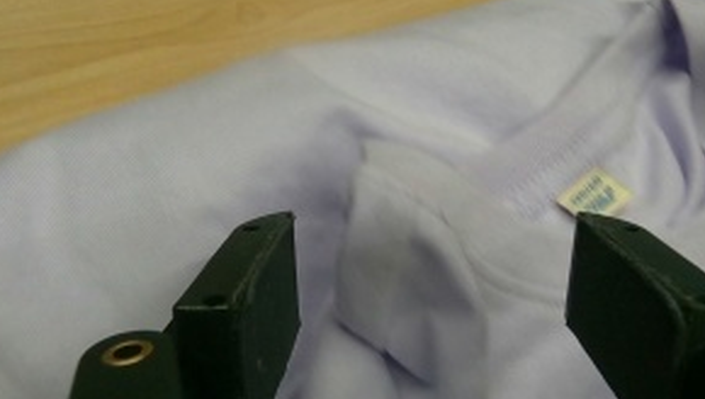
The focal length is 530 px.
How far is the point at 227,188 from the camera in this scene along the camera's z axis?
5.38 inches

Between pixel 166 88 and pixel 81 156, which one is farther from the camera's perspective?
pixel 166 88

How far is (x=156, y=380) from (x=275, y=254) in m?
0.030

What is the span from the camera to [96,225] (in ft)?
0.473

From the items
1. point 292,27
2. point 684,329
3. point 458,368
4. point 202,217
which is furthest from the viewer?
point 292,27

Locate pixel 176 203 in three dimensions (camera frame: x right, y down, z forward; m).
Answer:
(-0.045, 0.001, 0.139)

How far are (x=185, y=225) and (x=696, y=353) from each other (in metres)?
0.110

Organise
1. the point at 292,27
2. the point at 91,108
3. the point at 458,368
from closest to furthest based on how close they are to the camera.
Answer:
the point at 458,368
the point at 91,108
the point at 292,27

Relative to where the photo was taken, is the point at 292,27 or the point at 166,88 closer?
the point at 166,88

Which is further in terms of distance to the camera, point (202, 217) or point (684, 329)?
point (202, 217)

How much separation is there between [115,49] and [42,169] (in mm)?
58

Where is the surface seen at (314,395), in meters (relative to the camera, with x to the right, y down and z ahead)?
(-0.008, 0.040, 0.107)

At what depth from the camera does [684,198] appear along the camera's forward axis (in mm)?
180

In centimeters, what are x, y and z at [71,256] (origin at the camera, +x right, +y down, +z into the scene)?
(-7.3, 1.5, 14.0)

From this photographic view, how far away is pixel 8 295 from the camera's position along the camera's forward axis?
133mm

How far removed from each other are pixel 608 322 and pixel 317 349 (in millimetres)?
62

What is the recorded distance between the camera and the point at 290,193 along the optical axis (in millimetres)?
139

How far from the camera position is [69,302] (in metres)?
0.134

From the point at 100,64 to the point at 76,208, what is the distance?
0.204 ft

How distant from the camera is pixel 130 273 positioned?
0.415ft

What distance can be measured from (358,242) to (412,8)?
0.484ft

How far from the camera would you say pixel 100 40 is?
19.1cm

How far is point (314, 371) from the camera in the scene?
0.112 meters
